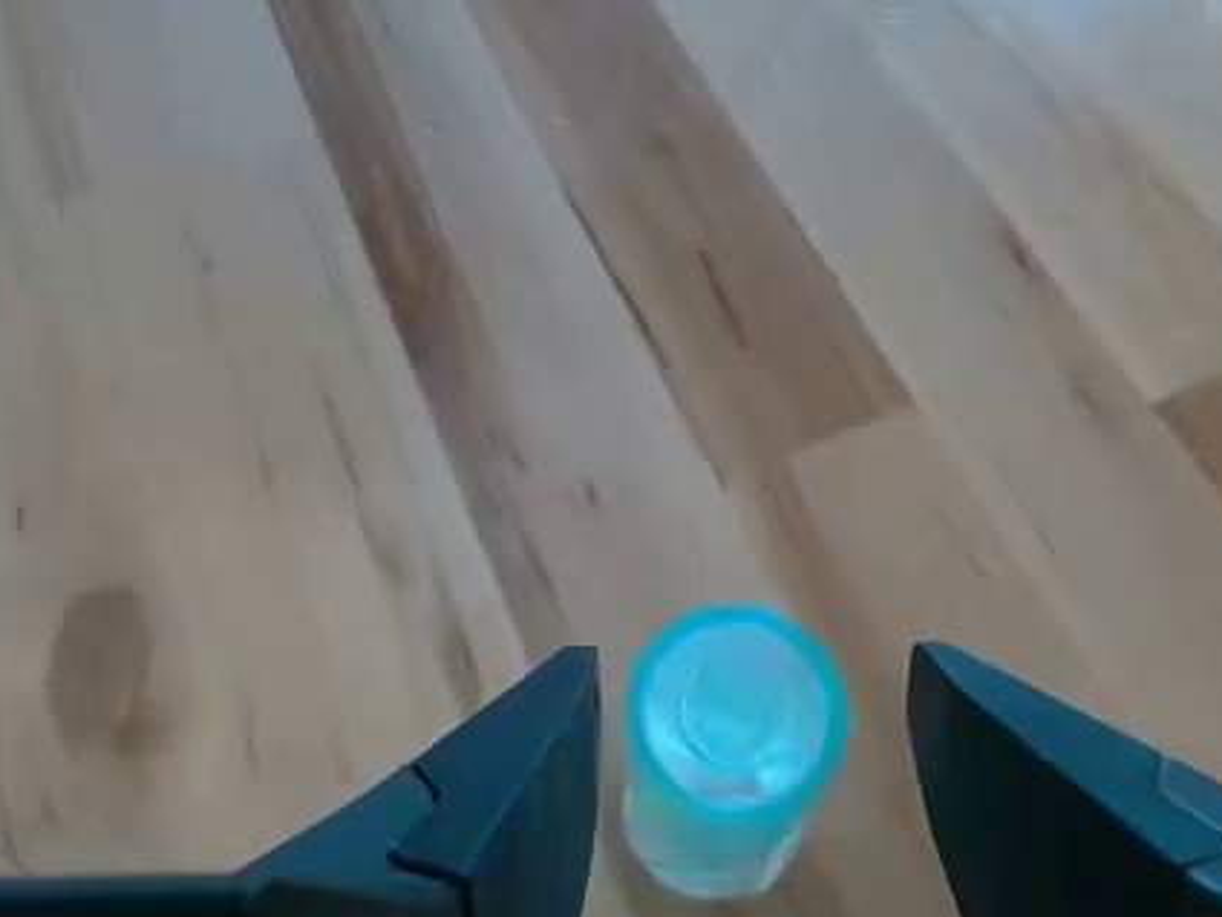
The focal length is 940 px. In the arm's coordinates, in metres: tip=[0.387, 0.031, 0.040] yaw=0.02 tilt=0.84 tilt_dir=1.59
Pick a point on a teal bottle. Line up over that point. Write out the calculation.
Teal bottle: at (733, 742)
Spot straight below the gripper: (771, 678)
Error right in the picture ≈ -0.005 m
Error up in the picture ≈ -0.011 m
Picture right, in the arm's axes = (cos(yaw), sin(yaw)) = (cos(0.02), sin(0.02)) = (1.000, 0.020)
Picture up, in the arm's axes = (-sin(yaw), cos(yaw)) = (-0.020, 1.000)
Move = error right × picture right + error up × picture up = -0.005 × (1.000, 0.020) + (-0.011) × (-0.020, 1.000) = (-0.005, -0.011) m
Target = tip + move = (0.387, 0.031) + (-0.005, -0.011) = (0.382, 0.020) m
Length of the move = √((-0.005)² + (-0.011)²) = 0.012 m
Lined up already (within 0.02 m)? 0.012 < 0.02, so yes
